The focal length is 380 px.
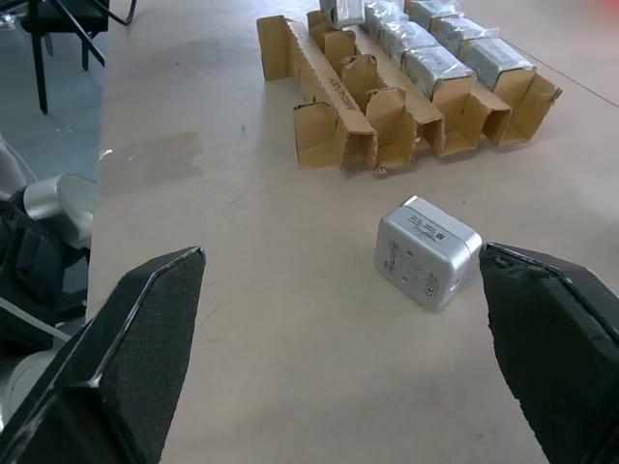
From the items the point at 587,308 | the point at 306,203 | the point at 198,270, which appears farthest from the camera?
the point at 306,203

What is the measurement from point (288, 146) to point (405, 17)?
13.9cm

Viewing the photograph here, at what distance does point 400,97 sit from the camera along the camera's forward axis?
0.235 m

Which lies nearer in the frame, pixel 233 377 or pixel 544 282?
pixel 544 282

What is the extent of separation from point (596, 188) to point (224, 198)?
0.226 metres

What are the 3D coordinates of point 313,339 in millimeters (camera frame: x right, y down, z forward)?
(4, 49, 172)

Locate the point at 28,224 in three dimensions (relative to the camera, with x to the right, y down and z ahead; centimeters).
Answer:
(-26.4, -0.5, 36.2)

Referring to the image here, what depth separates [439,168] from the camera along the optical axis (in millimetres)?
251

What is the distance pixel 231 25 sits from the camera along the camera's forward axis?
42.2 centimetres

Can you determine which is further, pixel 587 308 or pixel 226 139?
pixel 226 139

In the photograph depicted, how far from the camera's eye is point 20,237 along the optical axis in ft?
1.136

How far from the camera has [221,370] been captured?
6.44 inches

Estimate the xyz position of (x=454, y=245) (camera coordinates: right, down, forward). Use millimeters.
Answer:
(63, 6, 161)

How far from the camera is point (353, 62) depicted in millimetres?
262

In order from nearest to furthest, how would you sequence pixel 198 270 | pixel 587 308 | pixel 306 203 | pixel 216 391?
pixel 587 308 < pixel 198 270 < pixel 216 391 < pixel 306 203

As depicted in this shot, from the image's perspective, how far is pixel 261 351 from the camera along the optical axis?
169 mm

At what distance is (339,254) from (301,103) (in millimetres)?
161

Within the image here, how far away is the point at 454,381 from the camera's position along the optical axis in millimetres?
155

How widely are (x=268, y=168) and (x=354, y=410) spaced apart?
0.163 meters

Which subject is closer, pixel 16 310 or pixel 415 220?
pixel 415 220

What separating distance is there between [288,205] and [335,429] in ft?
0.422

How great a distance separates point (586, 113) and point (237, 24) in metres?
0.348

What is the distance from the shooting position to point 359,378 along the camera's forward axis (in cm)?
15.8
